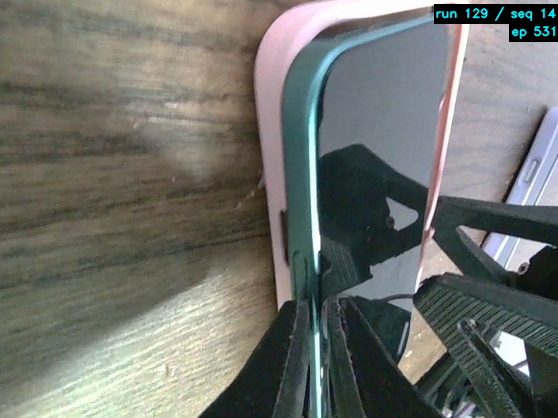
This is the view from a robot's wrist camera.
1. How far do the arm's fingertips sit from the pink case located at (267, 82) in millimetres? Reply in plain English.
The gap from the gripper tips to the pink case located at (267, 82) is around 57mm.
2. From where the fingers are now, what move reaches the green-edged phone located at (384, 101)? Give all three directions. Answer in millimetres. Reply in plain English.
Expressed in the hand's own frame, the displacement to the green-edged phone located at (384, 101) is 16mm to the right, 47mm up and 25mm forward.
